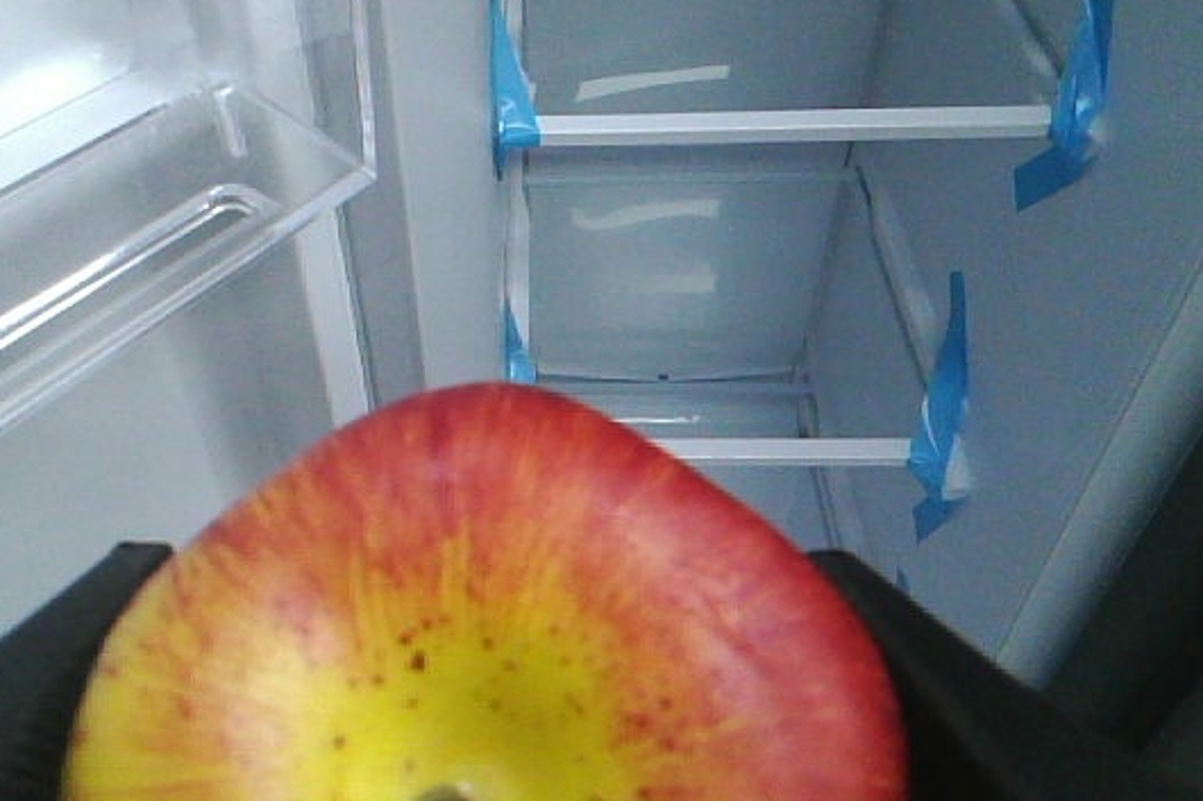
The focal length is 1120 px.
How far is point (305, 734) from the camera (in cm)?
8.3
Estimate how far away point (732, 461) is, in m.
0.758
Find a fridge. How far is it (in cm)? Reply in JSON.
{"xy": [732, 76], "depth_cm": 95.8}
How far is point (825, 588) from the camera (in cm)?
9.6
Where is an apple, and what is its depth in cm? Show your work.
Pixel: (489, 672)
Endpoints: (101, 655), (879, 655)
Span in pixels = 879 - 101 = 778 px
True span ≈ 6.3 cm
Depth = focal length × true span / span in pixels = 1120 × 6.3 / 778 = 9.1 cm
